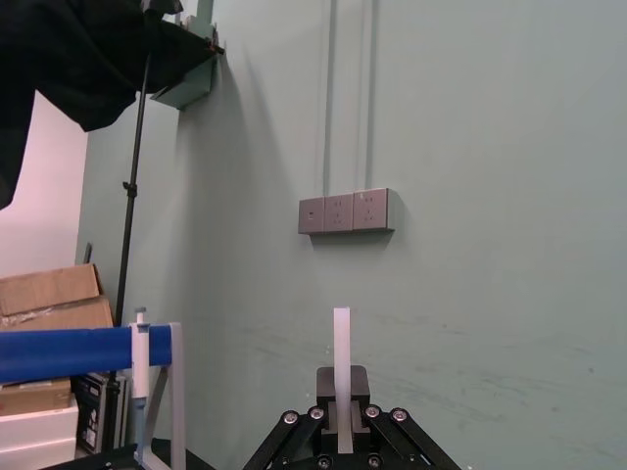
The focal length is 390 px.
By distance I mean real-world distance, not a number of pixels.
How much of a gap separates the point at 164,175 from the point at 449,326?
1.33 meters

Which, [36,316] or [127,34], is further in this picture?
[36,316]

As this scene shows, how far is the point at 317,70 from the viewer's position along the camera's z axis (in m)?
1.03

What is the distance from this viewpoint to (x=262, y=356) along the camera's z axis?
42.42 inches

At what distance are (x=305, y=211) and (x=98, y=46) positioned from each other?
0.78m

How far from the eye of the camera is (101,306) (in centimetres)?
166.6

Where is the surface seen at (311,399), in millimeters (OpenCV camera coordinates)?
(-15, 388, 939)

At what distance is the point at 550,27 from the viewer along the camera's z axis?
65.5 cm

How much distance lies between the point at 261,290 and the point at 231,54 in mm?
838

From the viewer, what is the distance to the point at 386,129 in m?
0.86

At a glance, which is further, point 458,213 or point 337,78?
point 337,78

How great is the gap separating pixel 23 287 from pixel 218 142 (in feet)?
3.34

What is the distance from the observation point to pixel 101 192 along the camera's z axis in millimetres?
2186

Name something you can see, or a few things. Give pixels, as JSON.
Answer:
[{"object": "rod", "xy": [340, 338]}]

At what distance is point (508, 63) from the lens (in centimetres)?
69.5

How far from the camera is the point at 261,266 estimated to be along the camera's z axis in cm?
111.9

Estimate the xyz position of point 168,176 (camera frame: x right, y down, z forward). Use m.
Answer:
(-0.615, -0.266, 1.585)

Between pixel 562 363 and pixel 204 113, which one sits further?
pixel 204 113
